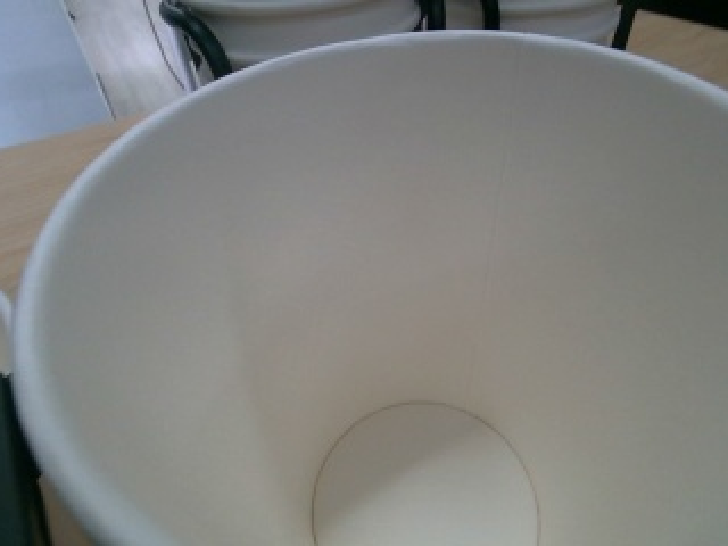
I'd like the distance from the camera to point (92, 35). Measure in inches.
112.0 inches

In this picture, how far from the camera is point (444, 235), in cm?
10.8 centimetres

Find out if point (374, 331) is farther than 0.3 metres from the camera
no

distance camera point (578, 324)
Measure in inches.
3.8 inches

